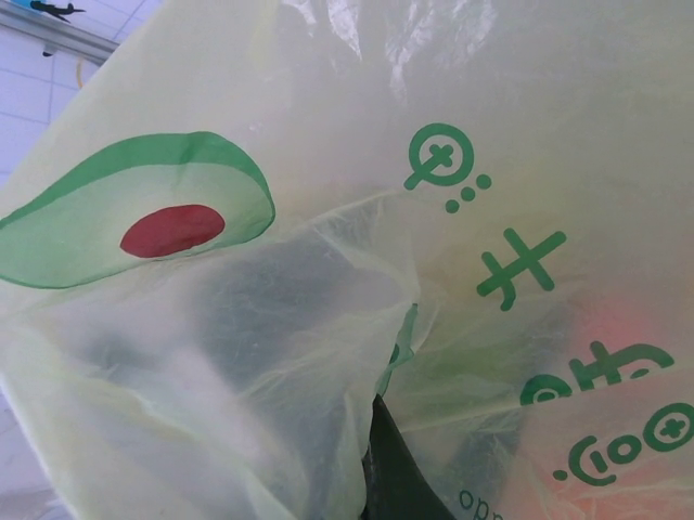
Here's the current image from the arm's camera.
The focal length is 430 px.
<question>Tell me how far into the scene the surface at (x=24, y=54) sits, measured from the camera. I need it in mm.</question>
<answer>680 mm</answer>
<question>Tell me how far into the scene the surface at (x=65, y=31) sits, measured from the camera. I need it in mm.</question>
<answer>699 mm</answer>
<question>Tell me how far into the scene the surface at (x=27, y=76) sits, measured from the camera. I need it in mm.</question>
<answer>683 mm</answer>
<question>Tell me how far into the scene the surface at (x=20, y=28) sits, measured from the camera. I need it in mm.</question>
<answer>662 mm</answer>
<question>Tell me how far into the scene the surface at (x=41, y=43) sits, measured from the camera. I need it in mm.</question>
<answer>690 mm</answer>
